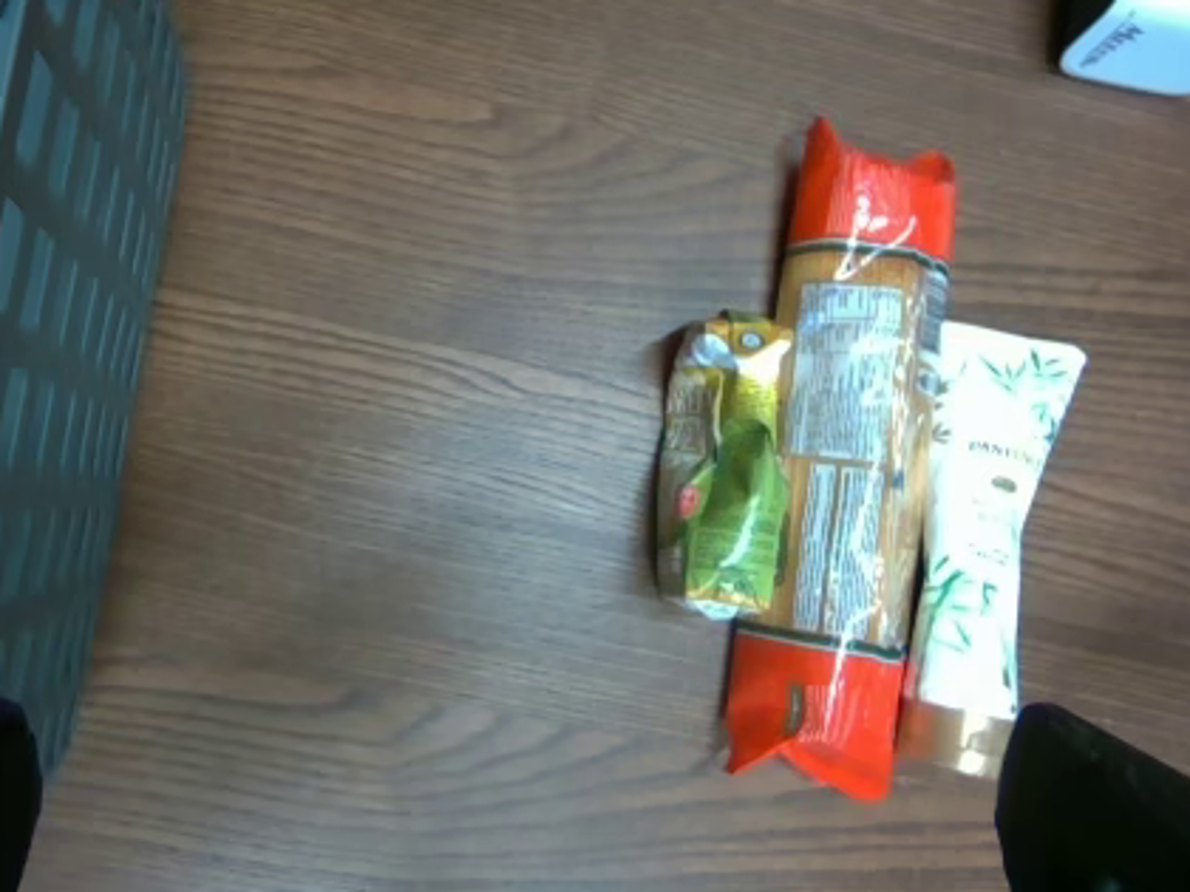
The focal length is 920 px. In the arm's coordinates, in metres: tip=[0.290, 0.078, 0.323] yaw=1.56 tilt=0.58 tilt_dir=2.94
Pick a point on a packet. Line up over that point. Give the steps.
Packet: at (723, 491)
Spot straight below the gripper: (413, 579)
Gap right in the image ~ 0.128 m
Gap up in the image ~ 0.040 m
Image right, in the arm's axes = (cos(yaw), sin(yaw)) = (cos(1.56), sin(1.56)) = (0.011, 1.000)
Image up, in the arm's axes = (-sin(yaw), cos(yaw)) = (-1.000, 0.011)
Move = gap right * image right + gap up * image up = 0.128 * (0.011, 1.000) + 0.040 * (-1.000, 0.011) = (-0.039, 0.128) m
Target = tip + move = (0.290, 0.078) + (-0.039, 0.128) = (0.251, 0.206) m
Length of the move = sqrt((-0.039)**2 + 0.128**2) = 0.134 m
Lined up already (within 0.02 m)? 0.134 >= 0.02, so no
